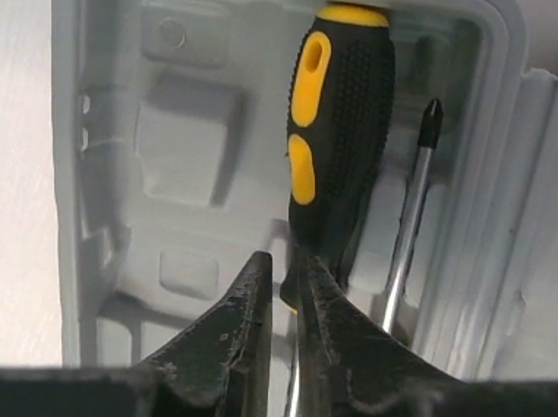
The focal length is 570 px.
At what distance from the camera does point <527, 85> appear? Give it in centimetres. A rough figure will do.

13 centimetres

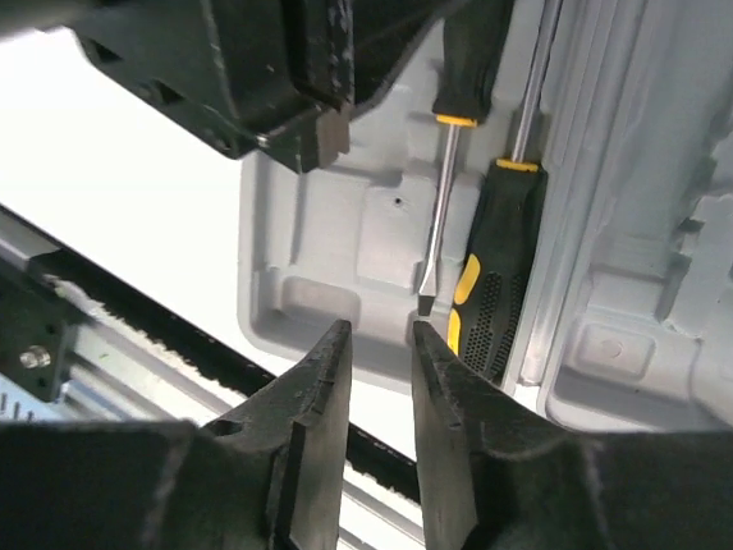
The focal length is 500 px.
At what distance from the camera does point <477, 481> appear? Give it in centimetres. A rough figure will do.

5 centimetres

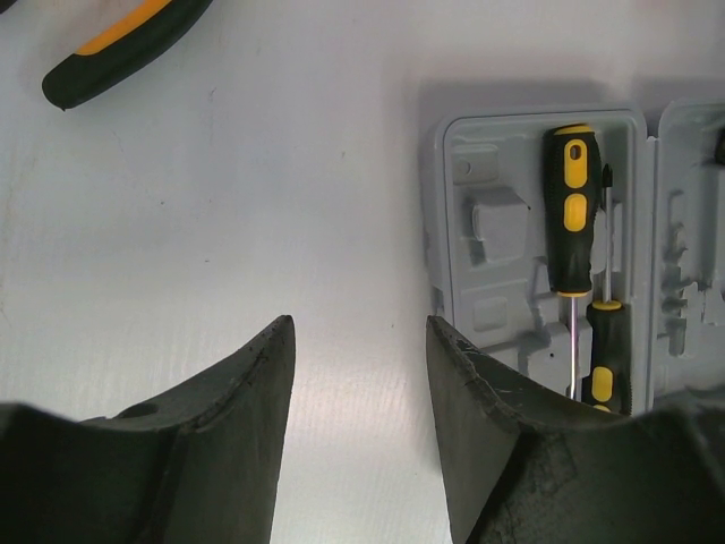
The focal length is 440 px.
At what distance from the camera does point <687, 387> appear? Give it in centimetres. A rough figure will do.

29 centimetres

